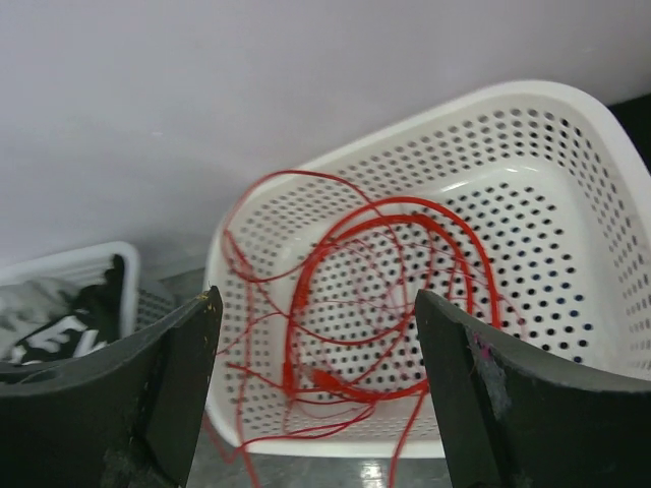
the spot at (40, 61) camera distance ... 253 millimeters.
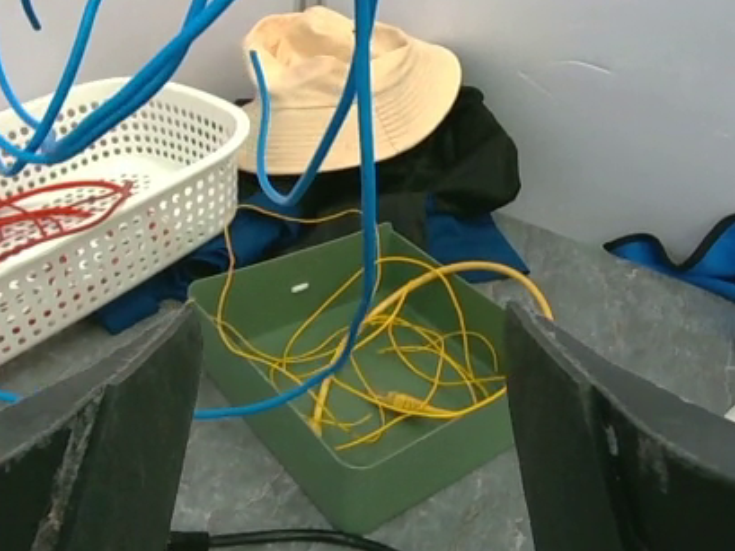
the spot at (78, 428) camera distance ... 86 millimeters.
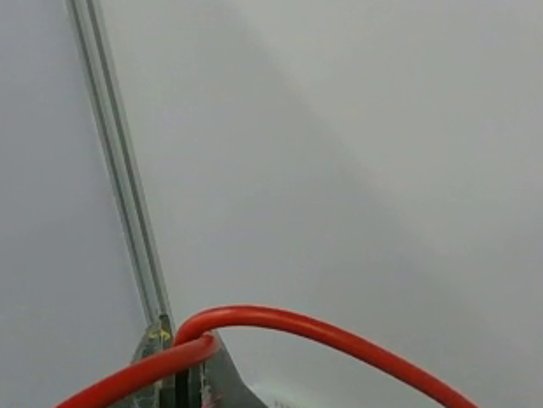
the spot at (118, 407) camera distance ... 95 millimeters.
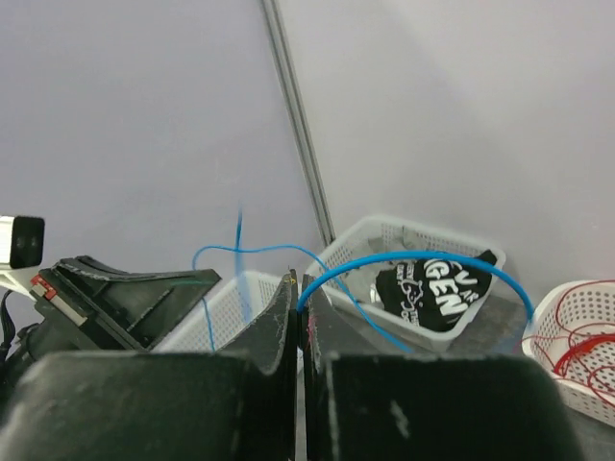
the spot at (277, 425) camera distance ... 57 millimeters.
